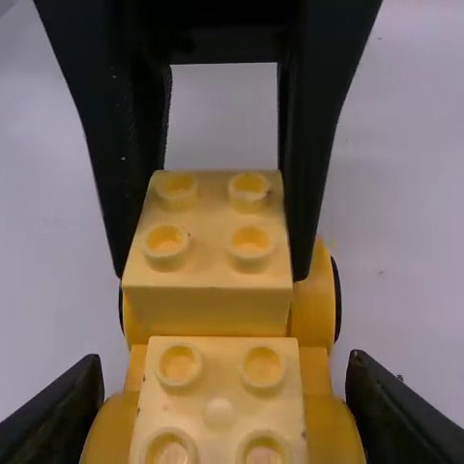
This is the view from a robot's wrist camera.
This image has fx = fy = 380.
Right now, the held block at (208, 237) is 39 millimeters from the gripper tips.
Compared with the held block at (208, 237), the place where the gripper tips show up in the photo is lower.
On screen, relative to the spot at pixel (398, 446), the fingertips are higher.
